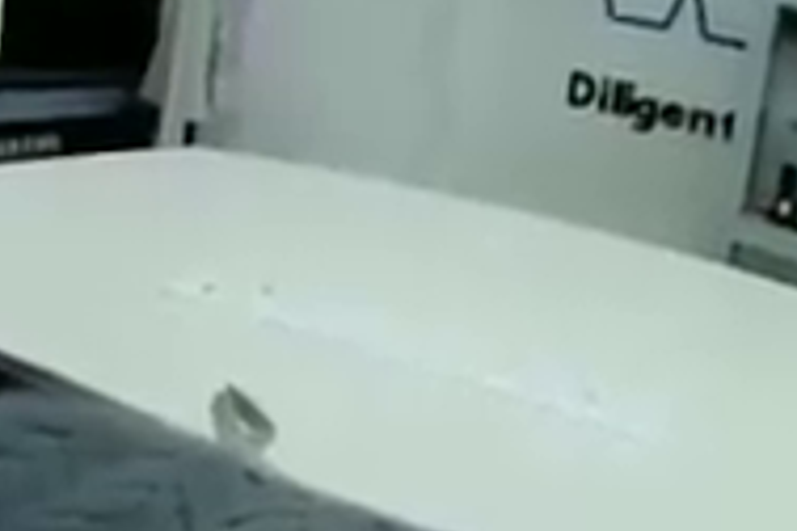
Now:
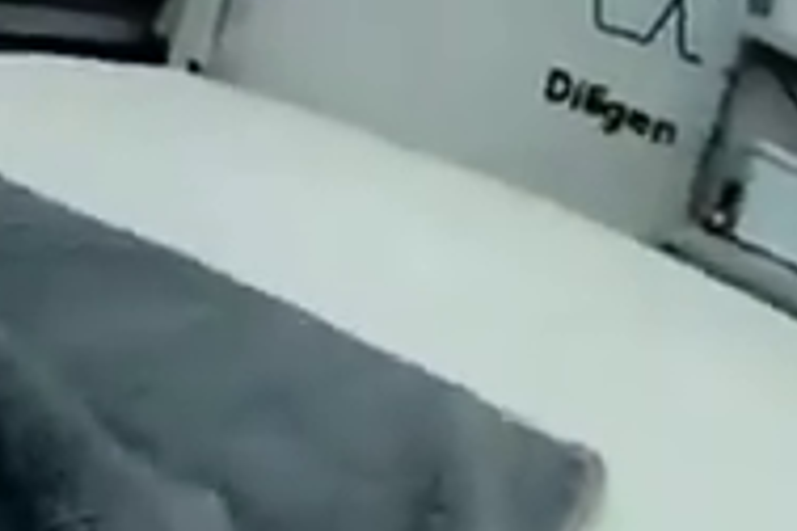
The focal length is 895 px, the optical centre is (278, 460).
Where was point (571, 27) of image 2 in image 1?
[584, 24]
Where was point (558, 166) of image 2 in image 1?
[597, 177]
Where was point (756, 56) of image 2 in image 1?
[791, 27]
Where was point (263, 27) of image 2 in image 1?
[257, 74]
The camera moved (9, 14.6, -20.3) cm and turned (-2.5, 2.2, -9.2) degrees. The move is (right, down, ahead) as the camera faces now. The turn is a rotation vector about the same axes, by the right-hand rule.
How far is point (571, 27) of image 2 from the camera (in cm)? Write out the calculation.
In image 1: (584, 24)
Lens distortion: too large to triangulate
Depth by eye ≈ 246.9 cm
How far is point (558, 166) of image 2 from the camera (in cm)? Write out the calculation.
In image 1: (597, 177)
Lens distortion: too large to triangulate
Depth by eye ≈ 263.4 cm
